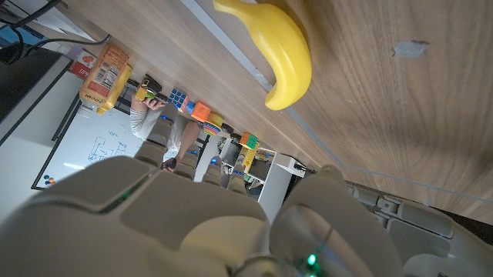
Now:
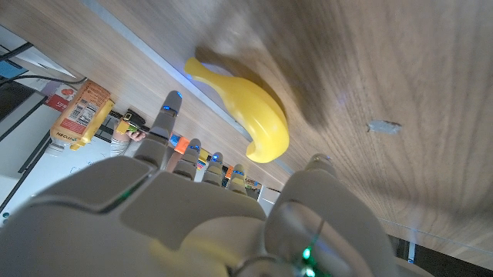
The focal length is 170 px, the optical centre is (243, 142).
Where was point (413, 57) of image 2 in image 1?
out of view
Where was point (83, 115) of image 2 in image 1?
[107, 78]
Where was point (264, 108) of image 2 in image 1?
[290, 35]
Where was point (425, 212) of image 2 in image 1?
[442, 160]
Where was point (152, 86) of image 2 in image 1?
[174, 35]
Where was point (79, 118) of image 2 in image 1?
[104, 81]
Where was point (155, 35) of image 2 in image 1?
out of view
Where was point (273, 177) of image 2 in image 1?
[288, 138]
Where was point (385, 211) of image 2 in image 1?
[400, 165]
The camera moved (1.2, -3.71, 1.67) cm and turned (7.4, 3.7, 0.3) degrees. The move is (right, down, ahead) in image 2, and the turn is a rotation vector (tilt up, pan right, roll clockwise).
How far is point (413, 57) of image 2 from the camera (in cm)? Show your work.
Match in image 1: out of view, so can't triangulate
Estimated depth ≈ 7.9 cm
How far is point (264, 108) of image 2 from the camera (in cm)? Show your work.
Match in image 1: (290, 35)
Lens distortion: small, but non-square pixels can throw off triangulation
Estimated depth ≈ 13.5 cm
